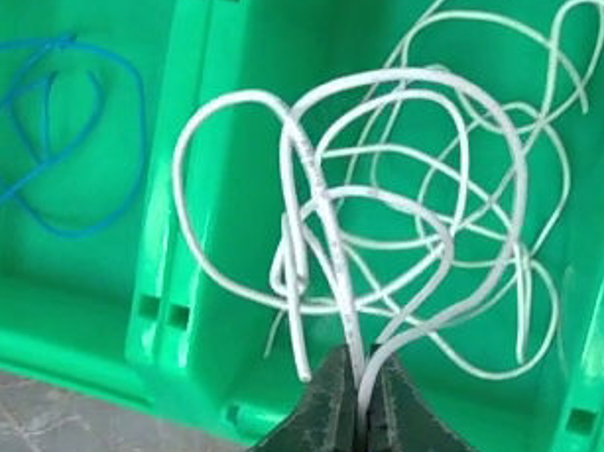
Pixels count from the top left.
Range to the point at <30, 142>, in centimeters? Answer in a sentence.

The depth of the point at <30, 142> is 31.2 cm.

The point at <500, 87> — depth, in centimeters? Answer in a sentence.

From the lens, the point at <500, 87> is about 25.4 cm away.

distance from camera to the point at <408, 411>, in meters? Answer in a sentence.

The range from the camera to the point at <408, 411> is 0.107 m.

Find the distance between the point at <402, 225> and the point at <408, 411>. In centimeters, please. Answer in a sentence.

Taking depth into account, the point at <402, 225> and the point at <408, 411> are 16.7 cm apart.

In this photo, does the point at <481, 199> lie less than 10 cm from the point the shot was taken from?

no

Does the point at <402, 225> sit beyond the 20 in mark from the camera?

no

